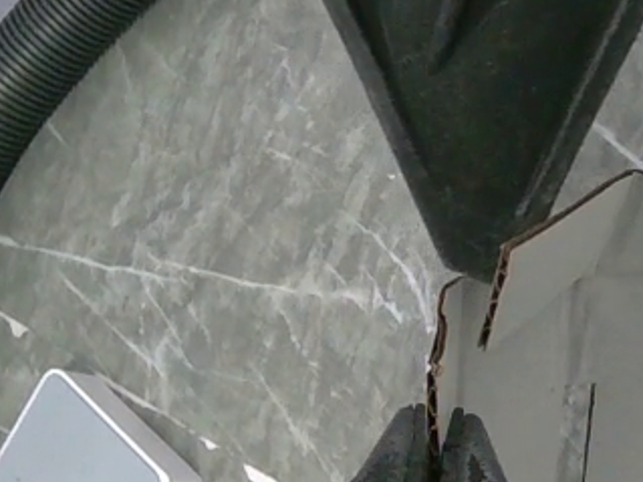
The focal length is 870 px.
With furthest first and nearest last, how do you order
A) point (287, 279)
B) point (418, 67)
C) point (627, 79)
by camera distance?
point (287, 279) > point (627, 79) > point (418, 67)

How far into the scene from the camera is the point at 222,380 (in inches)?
16.68

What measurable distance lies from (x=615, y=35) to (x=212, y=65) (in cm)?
38.9

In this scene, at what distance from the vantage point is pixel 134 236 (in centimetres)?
48.4

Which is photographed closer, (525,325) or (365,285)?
(525,325)

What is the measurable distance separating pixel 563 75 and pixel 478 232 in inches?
1.02

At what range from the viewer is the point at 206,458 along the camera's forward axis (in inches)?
16.42

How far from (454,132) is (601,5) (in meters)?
0.026

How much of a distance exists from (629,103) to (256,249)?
0.188 m

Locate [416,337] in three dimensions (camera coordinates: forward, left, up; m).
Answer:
(0.370, -0.041, -0.041)

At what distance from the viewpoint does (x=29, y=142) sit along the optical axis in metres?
0.552

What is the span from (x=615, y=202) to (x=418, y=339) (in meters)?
0.223

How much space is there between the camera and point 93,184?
51.3 centimetres

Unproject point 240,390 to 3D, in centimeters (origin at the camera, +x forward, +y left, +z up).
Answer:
(41.6, 3.6, -7.0)

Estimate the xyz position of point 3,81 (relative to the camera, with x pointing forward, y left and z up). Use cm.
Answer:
(52.2, 16.9, 8.5)

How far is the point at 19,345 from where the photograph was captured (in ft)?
1.682

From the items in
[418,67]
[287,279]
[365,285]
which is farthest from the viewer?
[287,279]

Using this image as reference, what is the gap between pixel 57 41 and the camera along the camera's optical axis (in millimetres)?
515

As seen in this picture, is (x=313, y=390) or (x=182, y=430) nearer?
(x=313, y=390)

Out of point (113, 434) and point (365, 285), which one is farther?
point (113, 434)

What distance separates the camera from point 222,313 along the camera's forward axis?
43.5 centimetres

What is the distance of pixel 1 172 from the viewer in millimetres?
548

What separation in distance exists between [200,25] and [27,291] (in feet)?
0.578
